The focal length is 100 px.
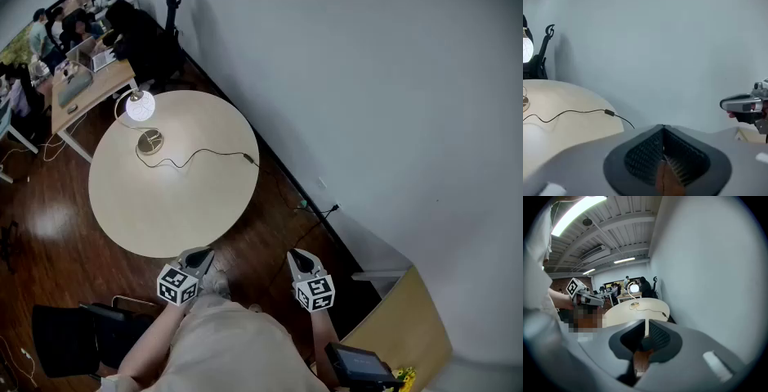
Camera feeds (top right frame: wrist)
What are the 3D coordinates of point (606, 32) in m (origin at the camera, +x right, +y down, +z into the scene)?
(-0.436, -0.664, 0.932)

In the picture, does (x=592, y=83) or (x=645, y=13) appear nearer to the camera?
(x=645, y=13)

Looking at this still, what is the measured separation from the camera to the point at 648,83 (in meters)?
0.949

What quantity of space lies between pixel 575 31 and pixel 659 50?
1172 millimetres

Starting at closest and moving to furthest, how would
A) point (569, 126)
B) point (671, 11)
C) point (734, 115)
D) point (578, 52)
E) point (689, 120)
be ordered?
1. point (734, 115)
2. point (569, 126)
3. point (671, 11)
4. point (689, 120)
5. point (578, 52)

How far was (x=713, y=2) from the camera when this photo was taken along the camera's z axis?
518 mm

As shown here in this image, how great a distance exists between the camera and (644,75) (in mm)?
939

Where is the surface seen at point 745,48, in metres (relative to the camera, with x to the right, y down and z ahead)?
(0.826, -0.374, 0.559)

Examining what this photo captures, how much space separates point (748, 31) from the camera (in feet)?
1.622

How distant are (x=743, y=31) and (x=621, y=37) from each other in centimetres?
112.5

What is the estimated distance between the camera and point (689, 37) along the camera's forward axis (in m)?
0.695

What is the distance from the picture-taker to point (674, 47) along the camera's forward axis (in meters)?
0.766

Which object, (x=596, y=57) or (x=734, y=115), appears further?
(x=596, y=57)

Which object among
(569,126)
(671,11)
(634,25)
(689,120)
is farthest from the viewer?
(689,120)

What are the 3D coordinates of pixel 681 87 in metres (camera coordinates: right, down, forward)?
(0.309, -0.087, 0.861)

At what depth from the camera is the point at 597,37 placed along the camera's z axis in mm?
985

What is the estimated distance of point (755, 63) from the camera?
0.564m

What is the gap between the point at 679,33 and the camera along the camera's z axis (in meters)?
0.711

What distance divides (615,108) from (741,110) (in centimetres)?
113.8

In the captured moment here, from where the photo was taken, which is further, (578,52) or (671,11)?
(578,52)

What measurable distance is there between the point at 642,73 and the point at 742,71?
899 millimetres

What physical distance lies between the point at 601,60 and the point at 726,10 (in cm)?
131.1

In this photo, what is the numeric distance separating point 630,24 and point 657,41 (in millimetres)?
318
